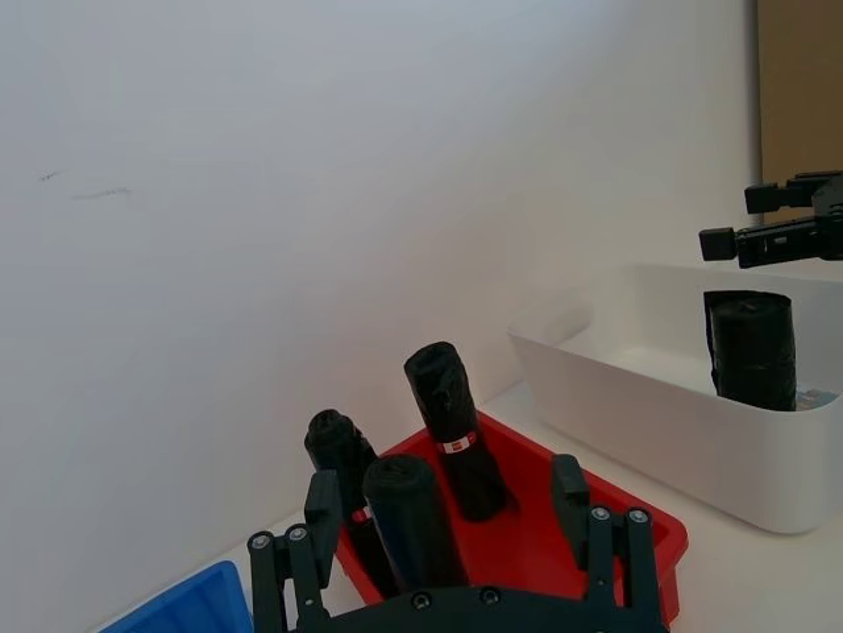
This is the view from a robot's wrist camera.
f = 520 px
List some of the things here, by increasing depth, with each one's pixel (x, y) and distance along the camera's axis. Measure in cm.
1. black plastic bag roll: [407, 507], 27.4 cm
2. black plastic bag roll: [750, 335], 33.5 cm
3. black plastic bag roll: [332, 441], 35.5 cm
4. blue plastic bin: [212, 600], 39.2 cm
5. black plastic bag roll: [437, 377], 39.4 cm
6. red plastic bin: [524, 546], 41.8 cm
7. white plastic bin: [619, 363], 62.0 cm
8. brown cardboard: [800, 41], 70.1 cm

